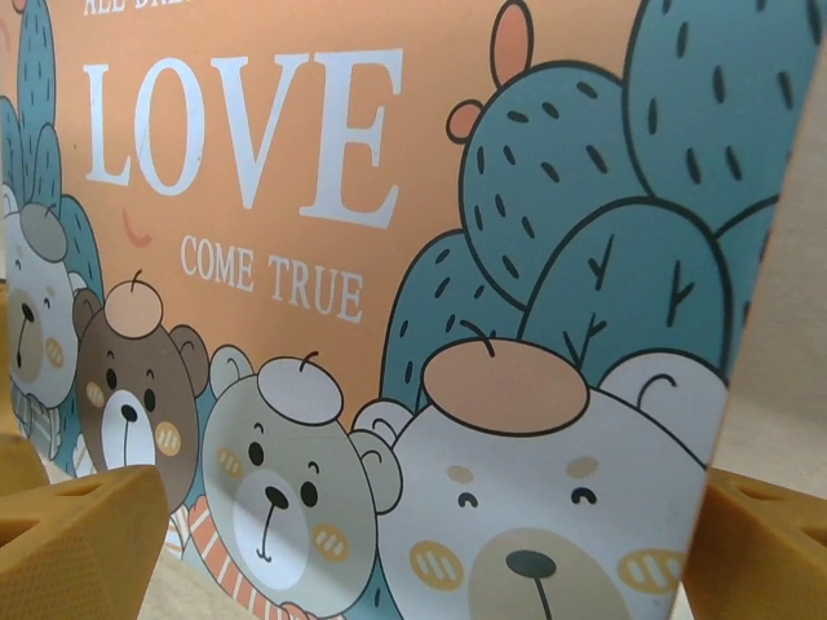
Q: For alignment with the box at (388, 297), how should the TCP move sideways and vertically in the tool frame in millimetres? Just the number. Count right and down as positive.
A: [-5, -45]
Q: What's the distance to the box at (388, 297) from the camera position in millimetres? Just the number.
A: 67
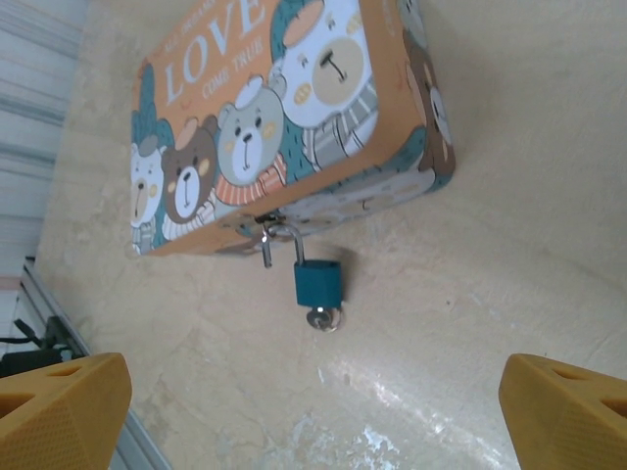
Q: What's the distance to the small dark blue padlock at (318, 282) from the camera position in millimetres? Just the number.
A: 196
